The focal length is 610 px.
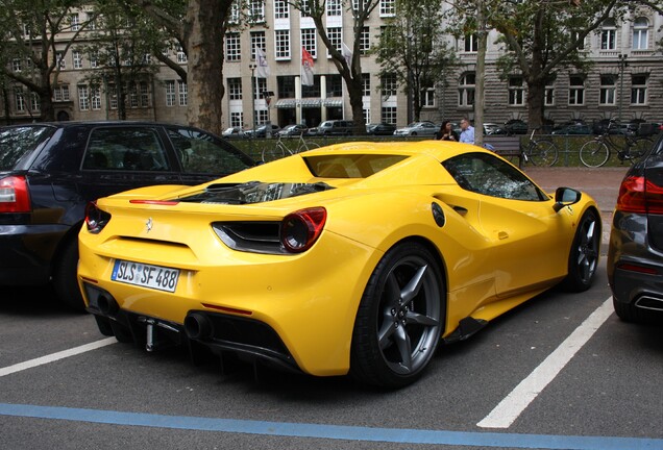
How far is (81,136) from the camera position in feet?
17.1

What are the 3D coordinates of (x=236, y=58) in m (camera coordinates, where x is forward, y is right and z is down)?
(63.09, -9.81, -17.09)

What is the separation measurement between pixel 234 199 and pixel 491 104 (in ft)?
180

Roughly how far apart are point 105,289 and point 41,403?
2.27 feet

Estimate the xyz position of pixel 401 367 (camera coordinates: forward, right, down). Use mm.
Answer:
(3410, 391, 791)

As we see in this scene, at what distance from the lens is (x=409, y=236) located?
3.39 meters

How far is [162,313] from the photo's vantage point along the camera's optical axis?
327cm

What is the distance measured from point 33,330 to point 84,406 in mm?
1761

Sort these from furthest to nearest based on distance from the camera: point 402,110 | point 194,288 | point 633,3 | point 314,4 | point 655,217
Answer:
1. point 402,110
2. point 633,3
3. point 314,4
4. point 655,217
5. point 194,288

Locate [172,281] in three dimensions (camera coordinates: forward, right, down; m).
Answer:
(3.19, -0.83, 0.30)

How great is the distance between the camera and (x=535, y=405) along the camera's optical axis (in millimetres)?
3203

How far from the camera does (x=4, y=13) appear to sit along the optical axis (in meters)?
33.5

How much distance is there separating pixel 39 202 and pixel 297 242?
2.72m

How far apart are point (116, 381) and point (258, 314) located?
1283mm

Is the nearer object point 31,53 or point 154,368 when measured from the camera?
point 154,368

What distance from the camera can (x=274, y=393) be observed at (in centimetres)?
343

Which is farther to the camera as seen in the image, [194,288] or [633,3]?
[633,3]

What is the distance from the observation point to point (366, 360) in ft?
10.3

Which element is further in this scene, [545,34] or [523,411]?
[545,34]

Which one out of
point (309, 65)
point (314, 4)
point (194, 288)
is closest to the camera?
point (194, 288)

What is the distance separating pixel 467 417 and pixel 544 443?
41 centimetres

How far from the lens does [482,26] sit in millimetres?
13406

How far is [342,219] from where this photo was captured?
10.1ft
